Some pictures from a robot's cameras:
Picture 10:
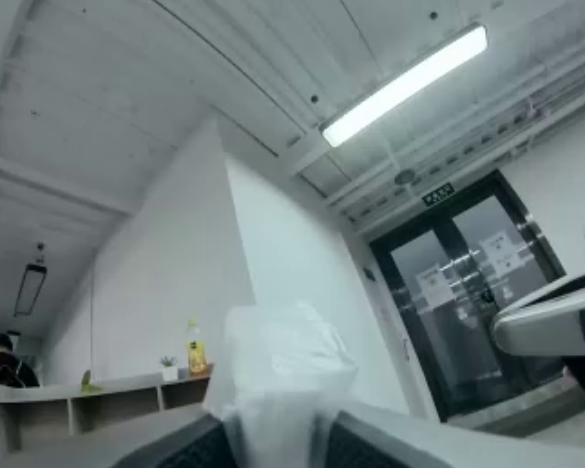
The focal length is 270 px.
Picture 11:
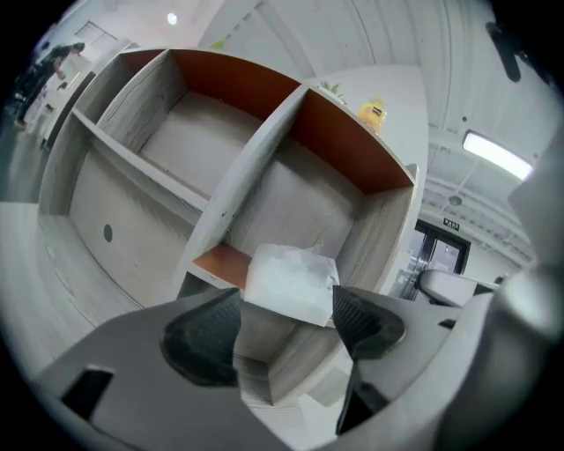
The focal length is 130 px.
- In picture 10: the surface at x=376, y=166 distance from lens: 2.54 metres.
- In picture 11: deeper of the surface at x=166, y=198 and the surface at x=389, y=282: The surface at x=389, y=282.
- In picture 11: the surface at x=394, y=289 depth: 2.01 metres.
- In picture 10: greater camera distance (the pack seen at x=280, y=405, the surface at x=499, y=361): The surface at x=499, y=361.
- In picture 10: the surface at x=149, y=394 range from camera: 0.79 metres.
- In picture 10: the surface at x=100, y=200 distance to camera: 1.75 metres.
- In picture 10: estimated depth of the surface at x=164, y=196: 1.77 metres.
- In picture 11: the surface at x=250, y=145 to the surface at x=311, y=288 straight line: 0.16 metres.
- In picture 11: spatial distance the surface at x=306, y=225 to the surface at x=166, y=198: 0.30 metres.
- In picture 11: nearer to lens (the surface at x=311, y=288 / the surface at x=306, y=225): The surface at x=311, y=288.
